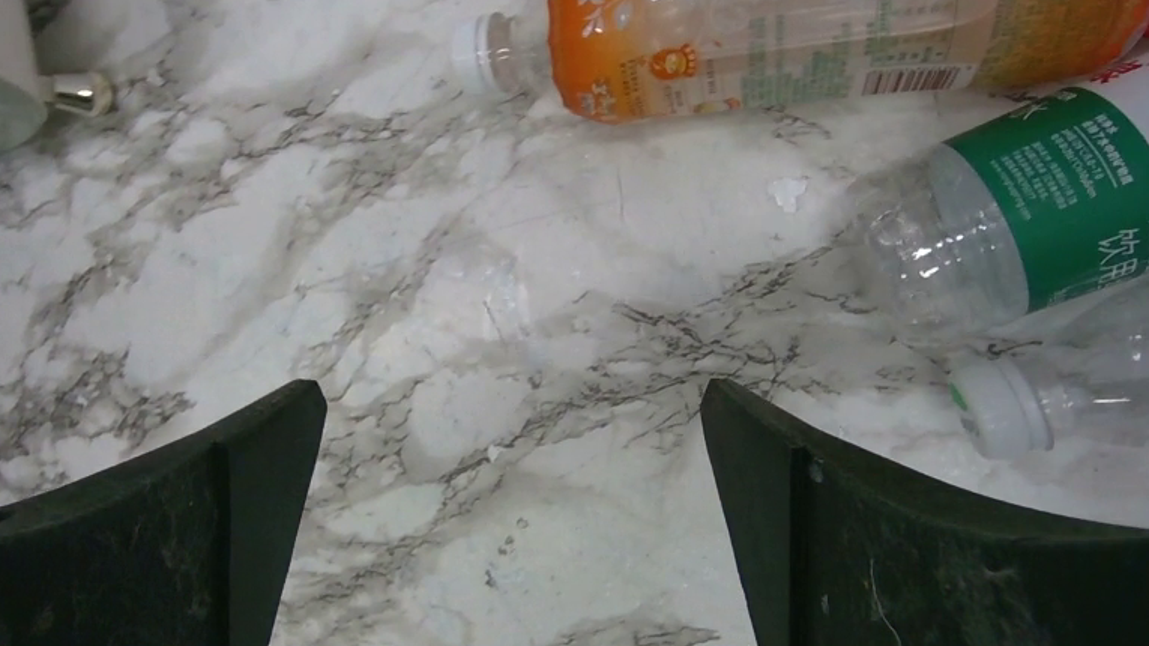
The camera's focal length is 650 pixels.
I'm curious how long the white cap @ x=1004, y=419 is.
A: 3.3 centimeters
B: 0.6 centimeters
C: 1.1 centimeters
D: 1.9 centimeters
A
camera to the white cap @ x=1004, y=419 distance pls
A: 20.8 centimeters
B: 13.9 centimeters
A
